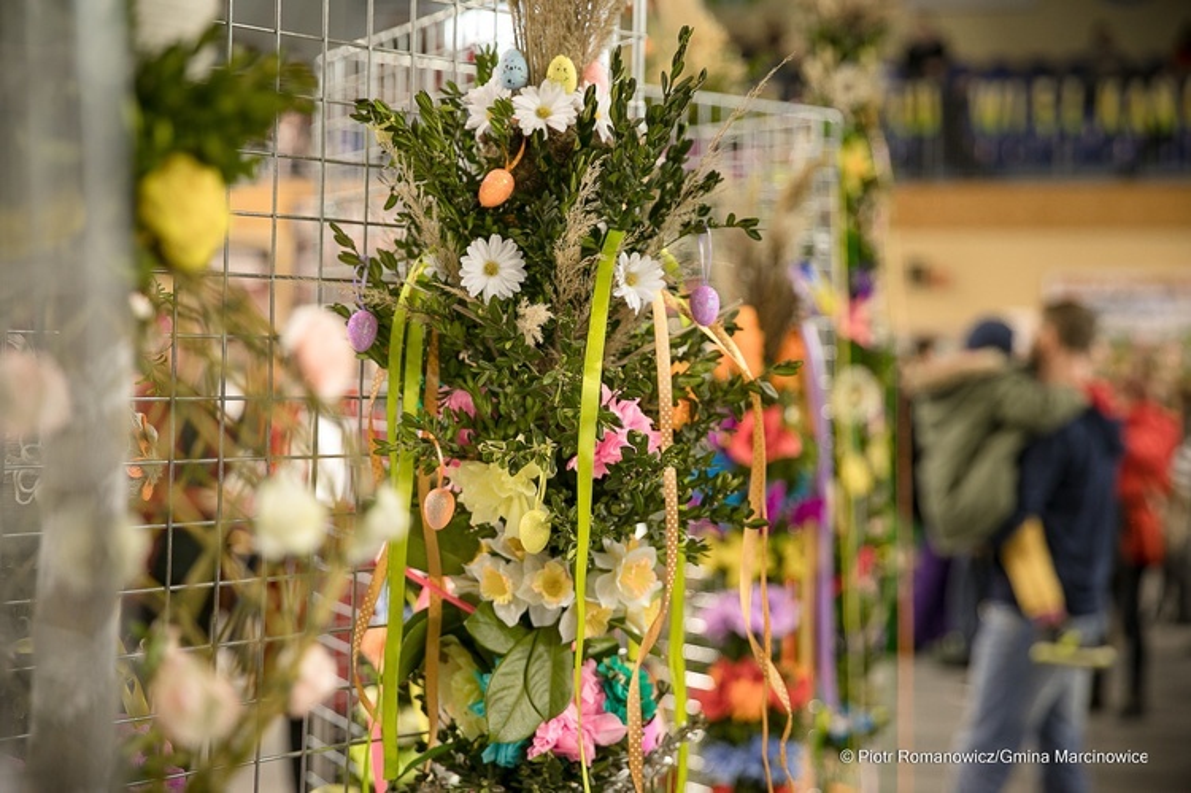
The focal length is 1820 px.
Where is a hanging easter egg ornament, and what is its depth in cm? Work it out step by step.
Position in the image: (704, 290)
Opposite edges: (704, 326), (709, 229)
Size in the image = √((709 - 704)² + (326 - 229)²) = 97 px
Physical size ≈ 7.3 cm
Distance from the camera = focal length × physical size / size in the image = 1820 × 7.3 / 97 = 137.0 cm
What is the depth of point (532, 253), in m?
1.333
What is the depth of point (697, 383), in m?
1.415
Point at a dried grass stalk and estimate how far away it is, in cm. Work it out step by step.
Position in the image: (574, 243)
Opposite edges: (564, 309), (593, 166)
Size in the image = √((593 - 564)² + (309 - 166)²) = 146 px
Physical size ≈ 10.5 cm
Distance from the camera = focal length × physical size / size in the image = 1820 × 10.5 / 146 = 130.9 cm
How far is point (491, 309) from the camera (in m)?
1.310
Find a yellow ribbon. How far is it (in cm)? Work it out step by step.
Position in the image: (405, 495)
Opposite edges: (386, 776), (415, 266)
Size in the image = √((415 - 386)² + (776 - 266)²) = 511 px
Physical size ≈ 37.7 cm
Distance from the camera = focal length × physical size / size in the image = 1820 × 37.7 / 511 = 134.3 cm
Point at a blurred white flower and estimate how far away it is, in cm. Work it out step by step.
Position in the image: (191, 700)
Opposite edges: (165, 646), (216, 739)
Size in the image = √((216 - 165)² + (739 - 646)²) = 106 px
Physical size ≈ 5.7 cm
Distance from the camera = focal length × physical size / size in the image = 1820 × 5.7 / 106 = 97.9 cm
